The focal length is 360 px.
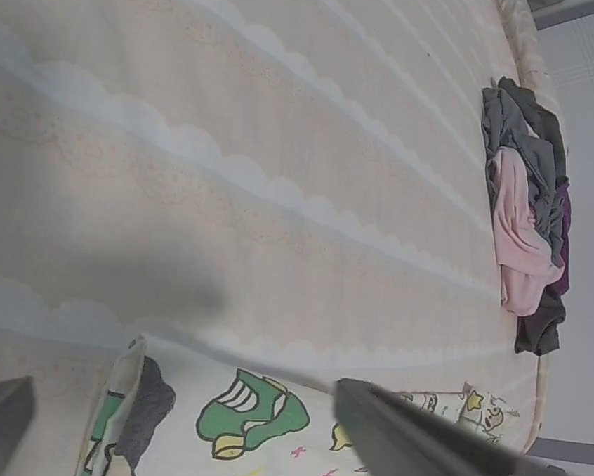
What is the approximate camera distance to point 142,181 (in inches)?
4.88

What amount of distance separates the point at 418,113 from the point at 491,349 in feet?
1.255

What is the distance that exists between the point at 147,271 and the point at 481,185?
0.487 meters

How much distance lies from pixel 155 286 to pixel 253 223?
2.21 inches

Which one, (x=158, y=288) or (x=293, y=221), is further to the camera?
(x=293, y=221)

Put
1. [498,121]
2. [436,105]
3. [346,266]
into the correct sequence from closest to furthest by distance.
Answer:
[346,266]
[436,105]
[498,121]

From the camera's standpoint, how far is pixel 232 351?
0.156m

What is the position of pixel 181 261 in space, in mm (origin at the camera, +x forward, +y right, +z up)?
(137, -44, -9)

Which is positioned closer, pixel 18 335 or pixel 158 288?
pixel 18 335

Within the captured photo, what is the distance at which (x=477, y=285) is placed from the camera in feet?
1.483

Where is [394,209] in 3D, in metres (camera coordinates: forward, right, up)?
(0.278, 0.073, 0.021)

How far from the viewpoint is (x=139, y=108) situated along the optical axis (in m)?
0.123

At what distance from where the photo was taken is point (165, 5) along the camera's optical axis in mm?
133

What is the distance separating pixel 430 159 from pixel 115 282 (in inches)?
12.29

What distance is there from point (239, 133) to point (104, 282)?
0.297ft

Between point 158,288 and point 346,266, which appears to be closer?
point 158,288

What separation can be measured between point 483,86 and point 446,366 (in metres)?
0.477

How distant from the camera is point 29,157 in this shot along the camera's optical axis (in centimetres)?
9.1

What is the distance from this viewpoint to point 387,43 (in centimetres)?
30.4

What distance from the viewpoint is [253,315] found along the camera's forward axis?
16.6cm

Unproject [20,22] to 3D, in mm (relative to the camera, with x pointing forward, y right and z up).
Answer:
(86, -89, 74)

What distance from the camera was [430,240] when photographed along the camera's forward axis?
1.086ft

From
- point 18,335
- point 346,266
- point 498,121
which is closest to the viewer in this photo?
point 18,335
